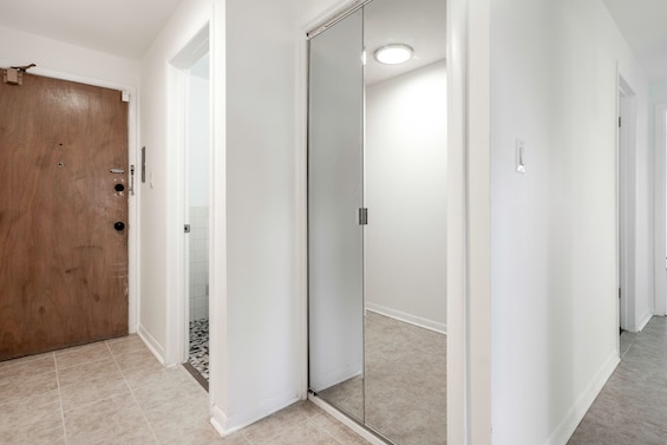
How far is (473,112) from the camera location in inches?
44.5

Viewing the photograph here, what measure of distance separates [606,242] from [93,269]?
397 centimetres

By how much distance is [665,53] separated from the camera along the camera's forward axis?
2859mm

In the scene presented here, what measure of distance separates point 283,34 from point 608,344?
2.96 meters

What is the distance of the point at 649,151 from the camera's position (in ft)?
11.2

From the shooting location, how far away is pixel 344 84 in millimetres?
1846

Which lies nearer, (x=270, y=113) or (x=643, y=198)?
(x=270, y=113)

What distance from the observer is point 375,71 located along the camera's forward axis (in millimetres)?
1734

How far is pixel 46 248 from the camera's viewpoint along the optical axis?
107 inches

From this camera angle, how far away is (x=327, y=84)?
192 centimetres

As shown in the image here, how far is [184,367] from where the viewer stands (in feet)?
8.10

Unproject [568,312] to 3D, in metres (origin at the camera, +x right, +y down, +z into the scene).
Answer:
(1.22, 0.46, 1.70)

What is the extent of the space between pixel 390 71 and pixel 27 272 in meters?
3.05

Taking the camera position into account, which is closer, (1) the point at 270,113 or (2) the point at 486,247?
(2) the point at 486,247

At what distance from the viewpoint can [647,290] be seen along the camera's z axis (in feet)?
11.2

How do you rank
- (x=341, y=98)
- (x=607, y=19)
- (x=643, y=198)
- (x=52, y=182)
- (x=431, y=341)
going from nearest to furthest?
(x=431, y=341), (x=341, y=98), (x=607, y=19), (x=52, y=182), (x=643, y=198)

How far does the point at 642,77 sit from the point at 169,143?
445 centimetres

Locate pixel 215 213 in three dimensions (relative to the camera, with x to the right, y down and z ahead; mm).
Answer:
(-639, -54, 1839)

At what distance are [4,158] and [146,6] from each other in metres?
1.58

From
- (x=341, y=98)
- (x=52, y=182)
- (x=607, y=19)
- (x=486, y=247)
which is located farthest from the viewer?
(x=52, y=182)

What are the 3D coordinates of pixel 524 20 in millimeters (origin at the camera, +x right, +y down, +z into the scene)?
(775, -817, 1306)

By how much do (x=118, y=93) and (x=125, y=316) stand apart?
6.57ft
